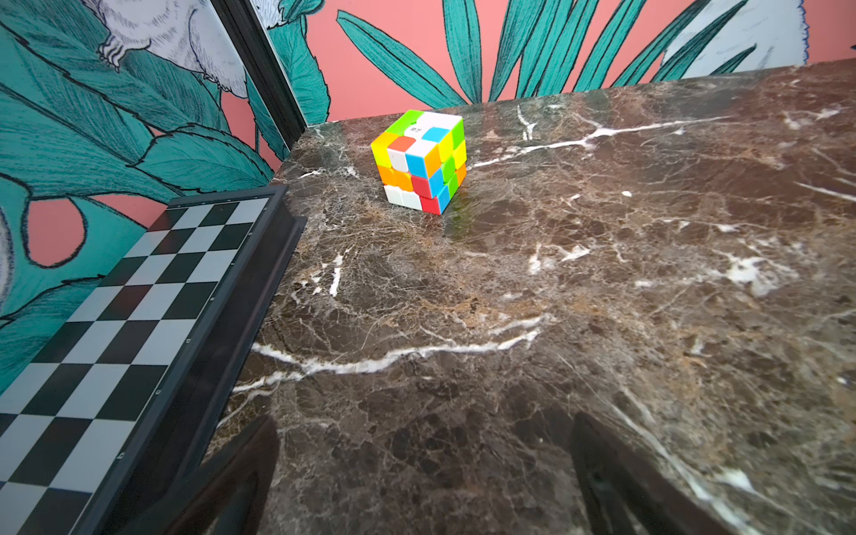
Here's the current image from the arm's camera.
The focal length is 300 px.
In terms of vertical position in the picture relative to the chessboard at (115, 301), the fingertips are further down.
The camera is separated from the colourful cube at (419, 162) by 223 mm.
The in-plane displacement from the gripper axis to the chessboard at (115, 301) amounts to 213 mm left and 32 mm down.
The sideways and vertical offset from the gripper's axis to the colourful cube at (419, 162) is 1 mm left and 47 mm up.
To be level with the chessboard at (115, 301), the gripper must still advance 113 mm.
